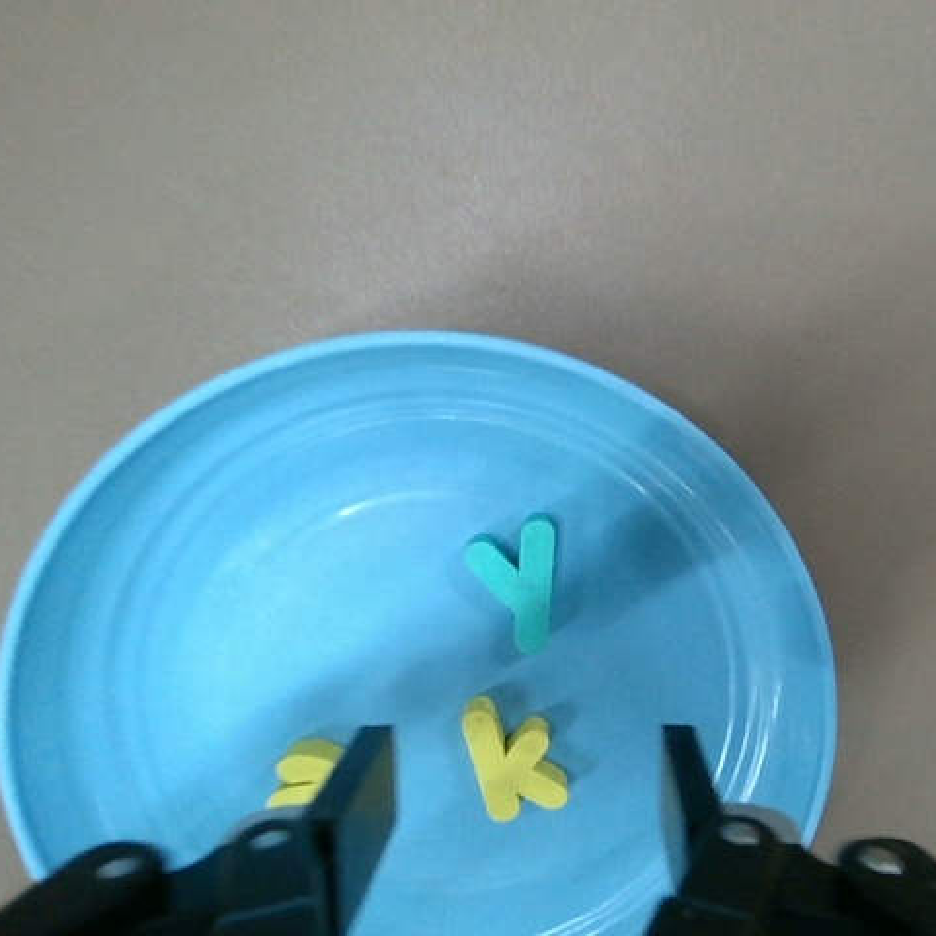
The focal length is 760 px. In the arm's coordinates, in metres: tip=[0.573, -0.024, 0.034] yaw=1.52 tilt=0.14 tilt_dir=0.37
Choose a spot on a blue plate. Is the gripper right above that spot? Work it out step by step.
Blue plate: at (176, 584)
Spot straight below the gripper: (526, 688)
Error right in the image ≈ -0.084 m
Error up in the image ≈ 0.033 m
Image right, in the arm's axes = (cos(yaw), sin(yaw)) = (cos(1.52), sin(1.52)) = (0.051, 0.999)
Image up, in the arm's axes = (-sin(yaw), cos(yaw)) = (-0.999, 0.051)
Move = error right * image right + error up * image up = -0.084 * (0.051, 0.999) + 0.033 * (-0.999, 0.051) = (-0.037, -0.082) m
Target = tip + move = (0.573, -0.024) + (-0.037, -0.082) = (0.536, -0.106) m
Distance to move = sqrt((-0.037)^2 + (-0.082)^2) = 0.090 m
Lined up (within 0.02 m)? 0.090 >= 0.02, so no
